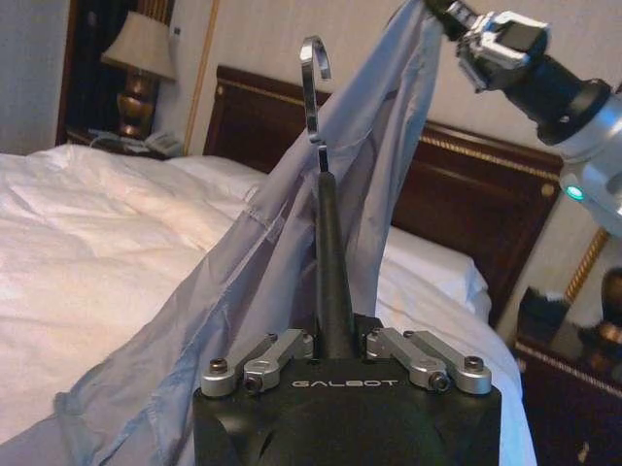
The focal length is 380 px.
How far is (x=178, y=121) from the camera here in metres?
2.598

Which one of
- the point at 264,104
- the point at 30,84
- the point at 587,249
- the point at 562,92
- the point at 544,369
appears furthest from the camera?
the point at 30,84

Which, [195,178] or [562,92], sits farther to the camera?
[195,178]

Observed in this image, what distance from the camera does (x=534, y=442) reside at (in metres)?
1.244

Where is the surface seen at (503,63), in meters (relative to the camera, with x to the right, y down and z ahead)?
(0.171, -0.157, 0.341)

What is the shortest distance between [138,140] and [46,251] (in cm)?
189.1

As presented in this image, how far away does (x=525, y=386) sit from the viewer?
1236 millimetres

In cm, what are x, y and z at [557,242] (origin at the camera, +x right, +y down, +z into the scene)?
(103.6, 1.8, 161.3)

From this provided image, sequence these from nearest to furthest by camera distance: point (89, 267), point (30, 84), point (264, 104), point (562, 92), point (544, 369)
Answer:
point (562, 92) < point (89, 267) < point (544, 369) < point (264, 104) < point (30, 84)

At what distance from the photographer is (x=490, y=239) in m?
1.713

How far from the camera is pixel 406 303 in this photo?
101.4 centimetres

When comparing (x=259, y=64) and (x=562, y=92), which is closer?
(x=562, y=92)

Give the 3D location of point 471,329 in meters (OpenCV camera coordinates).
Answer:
(0.417, 0.241, 1.001)

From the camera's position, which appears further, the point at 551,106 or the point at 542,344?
the point at 542,344

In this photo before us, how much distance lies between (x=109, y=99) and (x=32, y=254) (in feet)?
9.543

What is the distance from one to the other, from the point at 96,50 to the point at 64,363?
342.9 centimetres

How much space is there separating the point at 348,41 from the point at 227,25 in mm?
835

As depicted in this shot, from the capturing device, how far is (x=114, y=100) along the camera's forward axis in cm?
315.3

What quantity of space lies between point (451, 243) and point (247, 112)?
4.474 ft

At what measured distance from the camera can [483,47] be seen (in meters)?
0.339

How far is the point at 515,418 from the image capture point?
0.749 m

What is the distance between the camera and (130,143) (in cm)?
227.9

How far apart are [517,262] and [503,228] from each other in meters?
0.160
